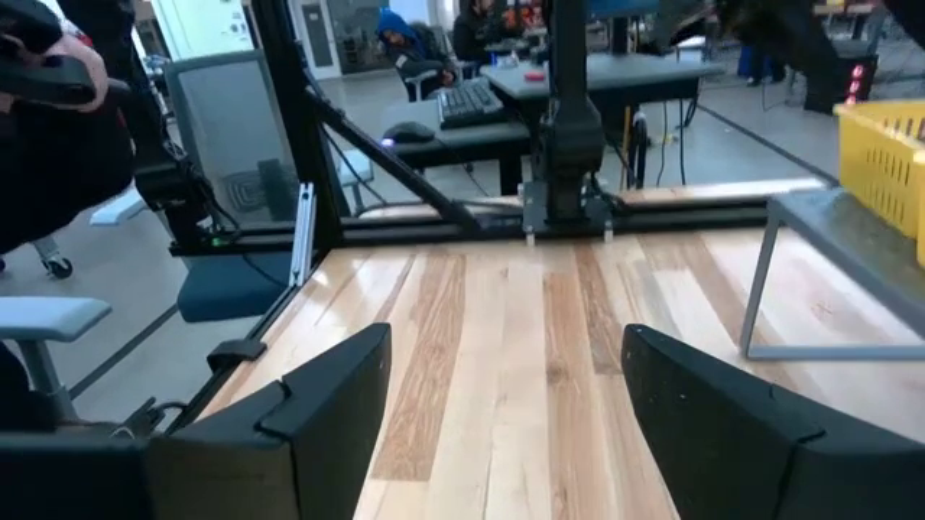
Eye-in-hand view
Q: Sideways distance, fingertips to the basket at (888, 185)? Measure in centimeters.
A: right: 24.2 centimeters
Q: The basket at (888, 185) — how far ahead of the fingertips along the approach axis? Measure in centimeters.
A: 18.1 centimeters
